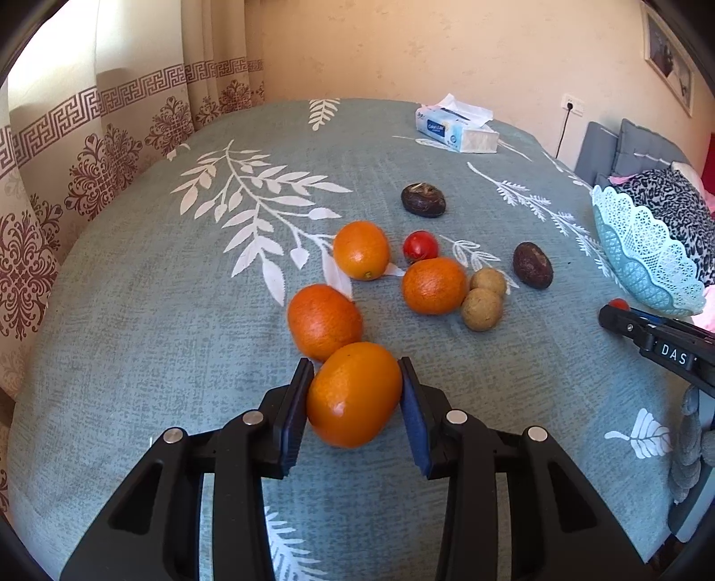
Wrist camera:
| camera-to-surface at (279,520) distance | 3.4 inches. |
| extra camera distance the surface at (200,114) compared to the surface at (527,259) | 11.1 inches. |
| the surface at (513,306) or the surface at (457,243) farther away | The surface at (457,243). |
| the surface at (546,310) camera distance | 6.7 inches. |
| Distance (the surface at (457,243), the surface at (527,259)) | 2.4 inches. |
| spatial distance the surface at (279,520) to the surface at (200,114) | 28.2 inches. |
